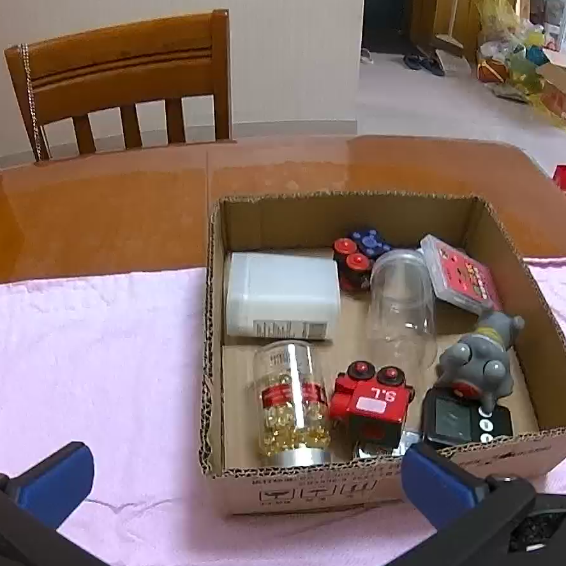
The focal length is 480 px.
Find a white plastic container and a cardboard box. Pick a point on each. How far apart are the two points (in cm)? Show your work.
White plastic container: pixel (279, 295), depth ≈ 33.6 cm
Cardboard box: pixel (552, 413), depth ≈ 28.8 cm
Difference in the image plane ≈ 21.4 cm
Depth difference = 33.6 - 28.8 = 4.8 cm
Distance = √(difference in the image plane² + depth difference²) = √(21.4² + 4.8²) = 21.9 cm
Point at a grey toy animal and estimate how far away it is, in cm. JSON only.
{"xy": [475, 364], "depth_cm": 29.9}
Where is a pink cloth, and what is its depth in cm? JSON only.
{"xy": [95, 362], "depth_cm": 37.0}
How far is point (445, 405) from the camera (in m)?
0.31
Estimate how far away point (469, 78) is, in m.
2.71
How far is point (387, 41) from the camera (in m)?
3.09
